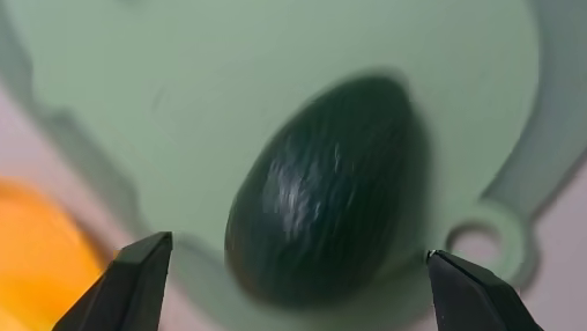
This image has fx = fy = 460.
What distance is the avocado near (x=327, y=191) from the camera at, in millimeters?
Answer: The avocado near (x=327, y=191) appears at a camera distance of 147 millimeters.
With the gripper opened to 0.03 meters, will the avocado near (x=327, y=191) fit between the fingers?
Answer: No
